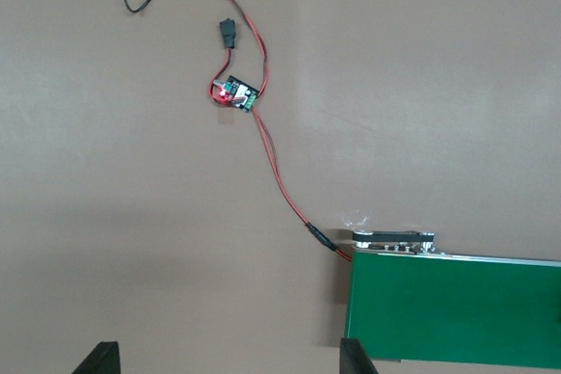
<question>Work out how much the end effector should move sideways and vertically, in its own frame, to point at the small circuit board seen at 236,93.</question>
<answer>0.7 inches to the left; 7.6 inches up.</answer>
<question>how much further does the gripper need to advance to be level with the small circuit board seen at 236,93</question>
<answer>Around 15.4 inches.</answer>
